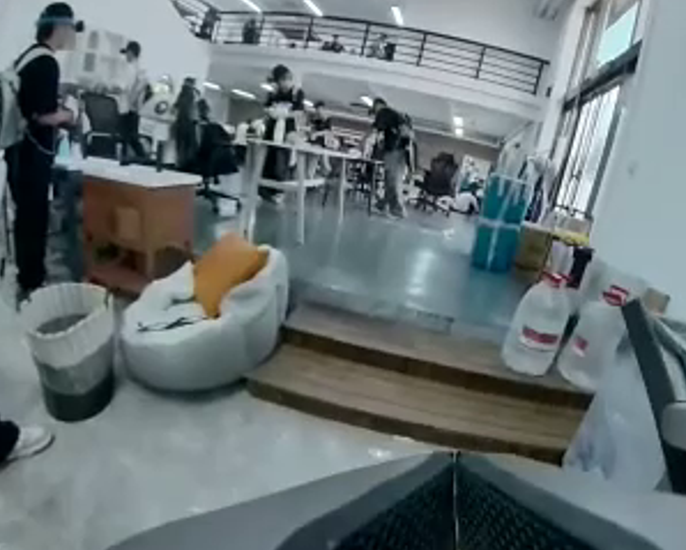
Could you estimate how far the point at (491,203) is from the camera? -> 2.89 m
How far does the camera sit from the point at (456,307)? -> 2.05 m
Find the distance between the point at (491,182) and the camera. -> 2.86 m
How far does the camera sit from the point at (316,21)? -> 6.78 m
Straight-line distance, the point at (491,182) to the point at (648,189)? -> 1.39 m
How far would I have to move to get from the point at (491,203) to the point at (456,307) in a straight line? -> 1.35 m
